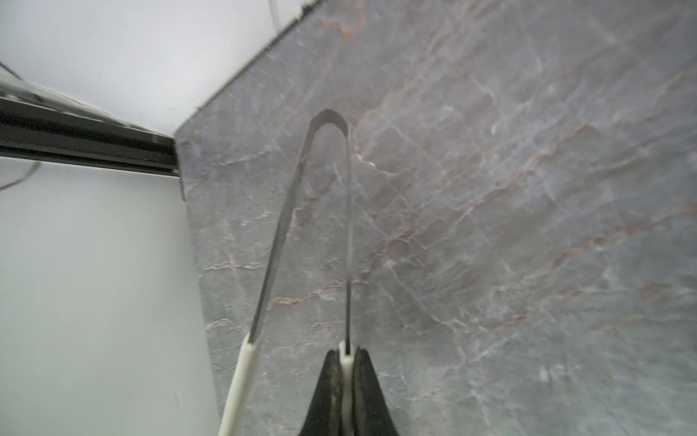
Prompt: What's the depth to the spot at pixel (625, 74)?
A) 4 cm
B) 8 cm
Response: B

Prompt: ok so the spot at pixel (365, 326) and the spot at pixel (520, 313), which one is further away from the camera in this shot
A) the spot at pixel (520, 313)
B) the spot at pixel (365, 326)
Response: B

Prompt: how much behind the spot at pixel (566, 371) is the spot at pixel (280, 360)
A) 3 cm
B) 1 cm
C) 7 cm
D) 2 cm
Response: C

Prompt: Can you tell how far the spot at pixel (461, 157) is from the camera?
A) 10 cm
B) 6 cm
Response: A

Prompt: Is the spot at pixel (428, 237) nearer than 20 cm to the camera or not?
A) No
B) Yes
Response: B

